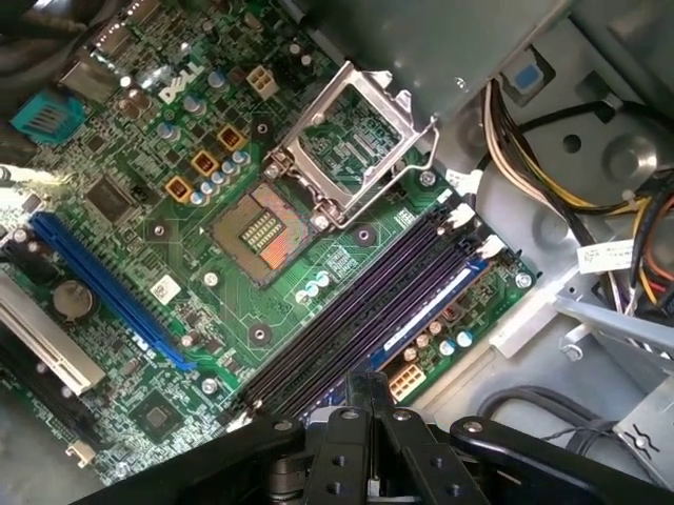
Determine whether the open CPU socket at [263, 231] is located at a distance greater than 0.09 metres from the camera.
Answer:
yes
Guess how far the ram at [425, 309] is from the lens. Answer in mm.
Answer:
193 millimetres from the camera.
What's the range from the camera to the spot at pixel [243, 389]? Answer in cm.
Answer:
Approximately 21.3 centimetres.
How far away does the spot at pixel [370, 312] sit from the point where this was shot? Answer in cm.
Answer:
That's 21.2 centimetres.
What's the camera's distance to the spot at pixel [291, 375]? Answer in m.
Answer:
Somewhere near 0.214 metres.
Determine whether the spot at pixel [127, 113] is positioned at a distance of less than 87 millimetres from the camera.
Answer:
no
